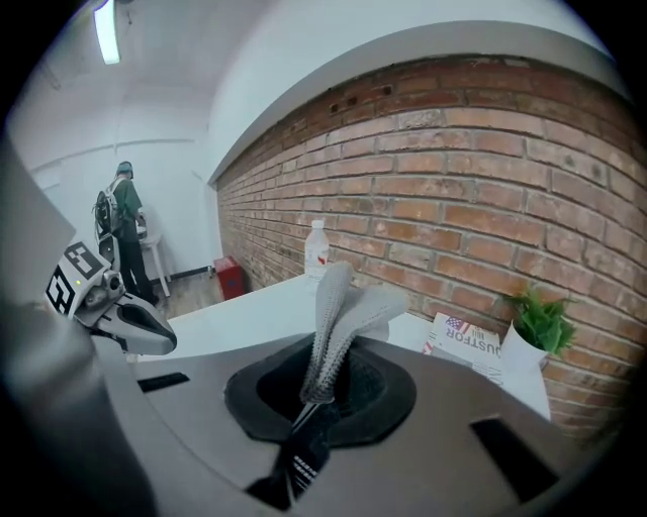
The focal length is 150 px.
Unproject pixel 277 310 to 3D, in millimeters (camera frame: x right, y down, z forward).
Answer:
(-131, 146, 395)

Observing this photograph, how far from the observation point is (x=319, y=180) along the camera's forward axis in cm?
52.5

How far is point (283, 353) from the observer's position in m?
0.070

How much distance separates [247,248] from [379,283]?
1161 millimetres

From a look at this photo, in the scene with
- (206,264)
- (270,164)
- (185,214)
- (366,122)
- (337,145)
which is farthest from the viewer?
(206,264)

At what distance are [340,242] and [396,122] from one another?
398 mm

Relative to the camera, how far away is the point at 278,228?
787 millimetres

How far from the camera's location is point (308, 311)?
15.76 inches

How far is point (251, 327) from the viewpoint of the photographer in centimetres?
32.4

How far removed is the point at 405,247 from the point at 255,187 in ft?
3.239

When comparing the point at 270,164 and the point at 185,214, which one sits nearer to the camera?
the point at 270,164

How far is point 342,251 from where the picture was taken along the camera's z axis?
0.518 m

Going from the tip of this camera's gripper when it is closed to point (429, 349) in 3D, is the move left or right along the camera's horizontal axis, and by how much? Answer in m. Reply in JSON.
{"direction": "right", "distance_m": 0.204}

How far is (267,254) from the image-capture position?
946 mm

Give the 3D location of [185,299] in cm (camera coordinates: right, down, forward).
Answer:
(-175.6, 52.7, 148.2)

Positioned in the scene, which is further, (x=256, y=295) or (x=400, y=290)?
(x=256, y=295)

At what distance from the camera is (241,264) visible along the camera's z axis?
4.873 ft

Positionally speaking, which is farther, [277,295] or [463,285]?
[277,295]

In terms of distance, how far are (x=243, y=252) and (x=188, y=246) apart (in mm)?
1543

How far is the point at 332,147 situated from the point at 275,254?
632mm

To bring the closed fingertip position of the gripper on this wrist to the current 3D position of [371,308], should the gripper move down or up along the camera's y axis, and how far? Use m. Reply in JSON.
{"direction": "up", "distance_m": 0.018}

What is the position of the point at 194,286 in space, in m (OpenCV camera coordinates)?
(-1.889, 0.416, 1.788)

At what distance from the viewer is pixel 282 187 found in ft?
2.281

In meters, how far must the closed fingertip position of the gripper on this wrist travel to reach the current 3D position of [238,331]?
0.304

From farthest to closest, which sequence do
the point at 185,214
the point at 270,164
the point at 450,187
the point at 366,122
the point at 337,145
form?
1. the point at 185,214
2. the point at 270,164
3. the point at 337,145
4. the point at 366,122
5. the point at 450,187

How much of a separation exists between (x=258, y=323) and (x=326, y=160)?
0.554 metres

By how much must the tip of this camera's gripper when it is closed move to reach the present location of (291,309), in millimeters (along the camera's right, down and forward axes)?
(-86, 91, 298)
